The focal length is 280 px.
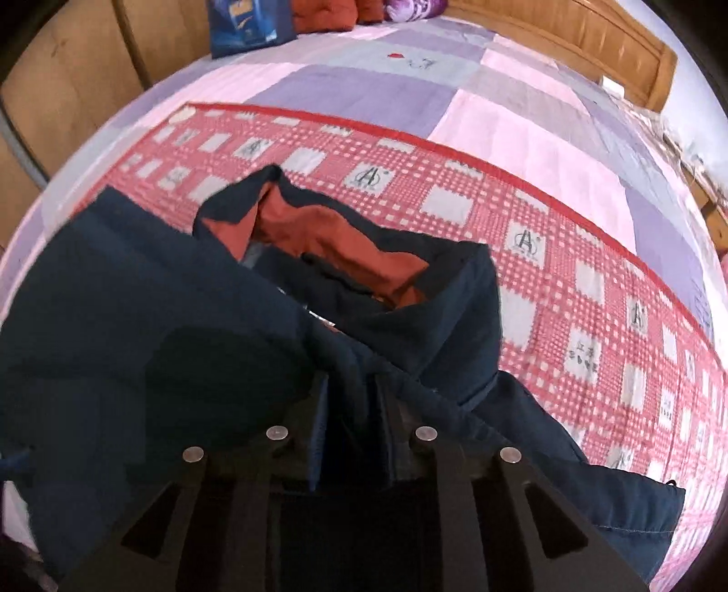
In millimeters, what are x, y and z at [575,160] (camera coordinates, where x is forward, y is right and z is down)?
(266, 307, -207)

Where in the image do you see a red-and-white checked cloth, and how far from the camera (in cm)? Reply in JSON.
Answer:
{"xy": [523, 205], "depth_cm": 22.6}

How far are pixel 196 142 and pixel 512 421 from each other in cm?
44.1

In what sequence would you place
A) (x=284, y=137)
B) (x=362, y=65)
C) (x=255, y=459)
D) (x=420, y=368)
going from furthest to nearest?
(x=362, y=65)
(x=284, y=137)
(x=420, y=368)
(x=255, y=459)

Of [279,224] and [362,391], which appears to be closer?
[362,391]

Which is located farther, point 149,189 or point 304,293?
point 149,189

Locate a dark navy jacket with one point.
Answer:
(137, 319)

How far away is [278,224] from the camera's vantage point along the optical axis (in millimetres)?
188

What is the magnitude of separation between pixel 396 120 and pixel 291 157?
0.136 m

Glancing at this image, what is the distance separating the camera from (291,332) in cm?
12.9

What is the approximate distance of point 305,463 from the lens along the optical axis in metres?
0.062

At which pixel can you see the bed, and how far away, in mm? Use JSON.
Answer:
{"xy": [364, 82], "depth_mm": 329}

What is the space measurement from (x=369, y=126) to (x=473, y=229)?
176 millimetres

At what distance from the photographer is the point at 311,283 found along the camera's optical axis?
0.581 ft

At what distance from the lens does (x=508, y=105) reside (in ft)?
1.037

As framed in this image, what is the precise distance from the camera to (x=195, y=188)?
0.241m

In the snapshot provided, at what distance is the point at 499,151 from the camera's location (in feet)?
0.856

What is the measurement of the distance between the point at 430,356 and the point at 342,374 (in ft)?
0.154

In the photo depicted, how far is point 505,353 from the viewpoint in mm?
171

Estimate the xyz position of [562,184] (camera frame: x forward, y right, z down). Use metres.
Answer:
(0.242, 0.239, -0.144)
